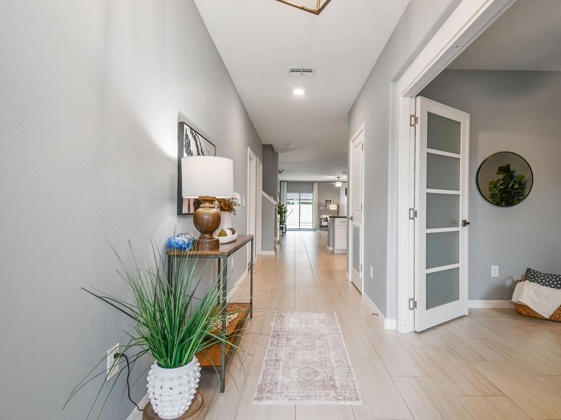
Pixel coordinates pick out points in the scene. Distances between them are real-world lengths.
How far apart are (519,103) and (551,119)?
366 millimetres

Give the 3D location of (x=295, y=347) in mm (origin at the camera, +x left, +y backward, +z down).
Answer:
(-115, -2212, 997)

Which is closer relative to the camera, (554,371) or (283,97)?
(554,371)

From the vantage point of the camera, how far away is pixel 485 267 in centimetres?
306

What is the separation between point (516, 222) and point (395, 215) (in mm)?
1589

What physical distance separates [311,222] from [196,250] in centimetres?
1419

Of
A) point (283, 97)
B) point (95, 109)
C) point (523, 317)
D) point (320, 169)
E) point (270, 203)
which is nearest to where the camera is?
point (95, 109)

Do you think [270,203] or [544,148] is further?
[270,203]

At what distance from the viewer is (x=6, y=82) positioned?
807 millimetres

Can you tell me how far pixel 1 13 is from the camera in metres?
0.80

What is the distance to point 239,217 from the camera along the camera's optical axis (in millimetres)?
4091

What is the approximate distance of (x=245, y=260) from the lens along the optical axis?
4557mm

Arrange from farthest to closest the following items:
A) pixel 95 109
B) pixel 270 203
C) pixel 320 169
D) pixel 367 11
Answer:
pixel 320 169
pixel 270 203
pixel 367 11
pixel 95 109

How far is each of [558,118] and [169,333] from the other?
4016 millimetres

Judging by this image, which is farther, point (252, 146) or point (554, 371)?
point (252, 146)

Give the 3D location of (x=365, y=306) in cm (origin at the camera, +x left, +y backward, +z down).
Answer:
(-89, -315, 101)

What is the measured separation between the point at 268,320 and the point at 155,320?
5.59 ft

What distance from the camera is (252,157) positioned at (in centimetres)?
533

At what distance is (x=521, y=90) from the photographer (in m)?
3.04

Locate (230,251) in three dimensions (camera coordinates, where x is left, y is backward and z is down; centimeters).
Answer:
(29, -179, 24)

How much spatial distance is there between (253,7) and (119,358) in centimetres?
232

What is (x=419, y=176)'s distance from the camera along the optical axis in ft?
7.95

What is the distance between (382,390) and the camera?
5.44 feet
